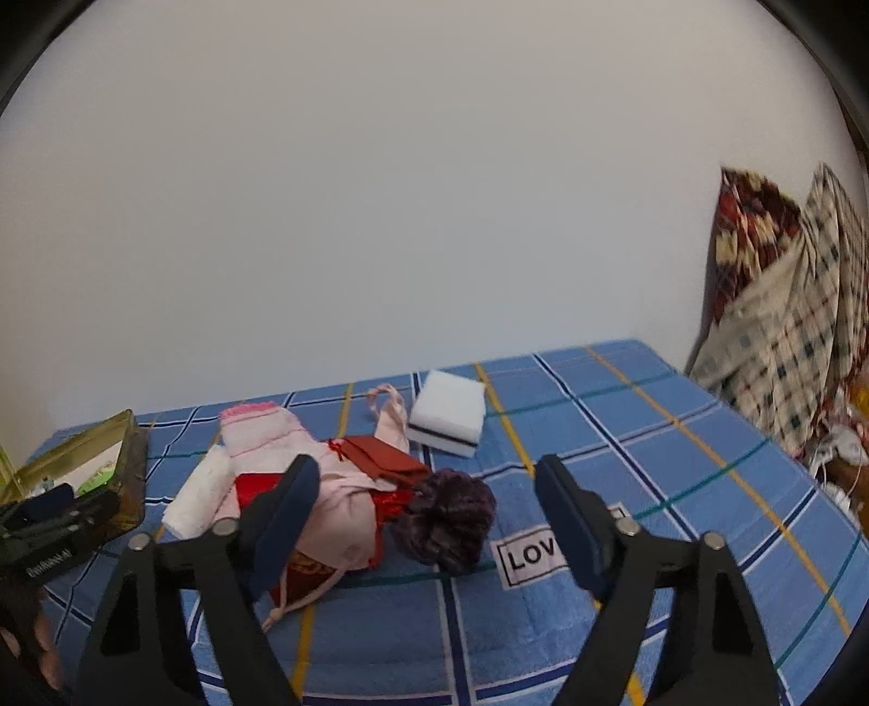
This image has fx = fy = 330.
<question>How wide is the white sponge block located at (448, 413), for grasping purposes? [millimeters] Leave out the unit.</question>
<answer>56</answer>
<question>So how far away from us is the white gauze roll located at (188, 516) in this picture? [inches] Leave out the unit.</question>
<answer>6.3</answer>
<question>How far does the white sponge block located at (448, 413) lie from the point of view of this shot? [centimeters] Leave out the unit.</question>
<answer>25.7</answer>
